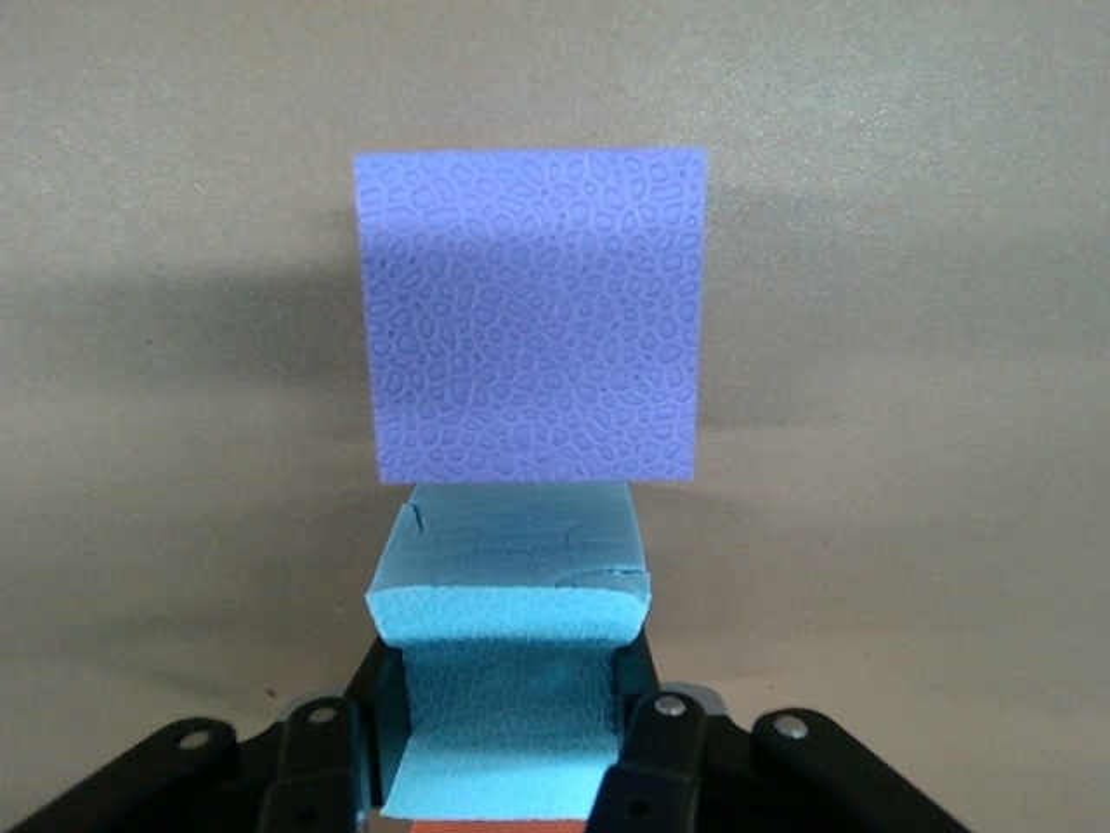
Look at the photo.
How much jaw opening does the purple block near (533, 276) require?
5.8 cm
